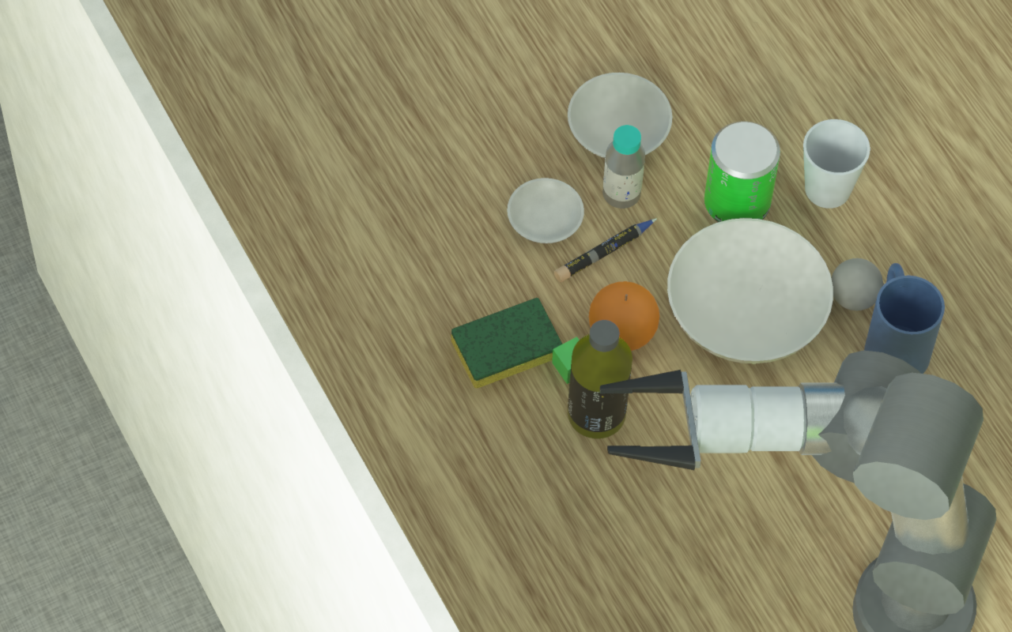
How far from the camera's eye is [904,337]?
3.143m

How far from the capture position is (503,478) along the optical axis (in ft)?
10.363

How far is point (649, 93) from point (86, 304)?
77.1 centimetres

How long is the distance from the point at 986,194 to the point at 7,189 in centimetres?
139.4

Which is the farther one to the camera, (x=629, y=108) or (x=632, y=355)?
(x=629, y=108)

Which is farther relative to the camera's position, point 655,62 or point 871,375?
point 655,62

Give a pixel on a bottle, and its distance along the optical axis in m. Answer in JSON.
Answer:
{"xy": [624, 168], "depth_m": 3.261}

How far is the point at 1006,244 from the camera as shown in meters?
3.316

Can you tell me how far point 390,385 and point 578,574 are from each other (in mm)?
296

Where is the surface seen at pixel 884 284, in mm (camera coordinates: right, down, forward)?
(397, -33, 3165)

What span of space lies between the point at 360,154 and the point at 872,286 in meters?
0.588

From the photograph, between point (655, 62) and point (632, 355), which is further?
point (655, 62)

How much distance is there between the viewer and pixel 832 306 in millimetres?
3272

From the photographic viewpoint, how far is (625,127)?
3.249 m

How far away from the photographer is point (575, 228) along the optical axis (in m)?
3.295

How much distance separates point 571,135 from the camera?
3376 mm

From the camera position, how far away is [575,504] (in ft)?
10.319

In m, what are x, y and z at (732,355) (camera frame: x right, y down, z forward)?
(0.239, 0.042, 3.182)

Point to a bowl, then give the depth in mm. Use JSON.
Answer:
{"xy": [545, 210], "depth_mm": 3321}
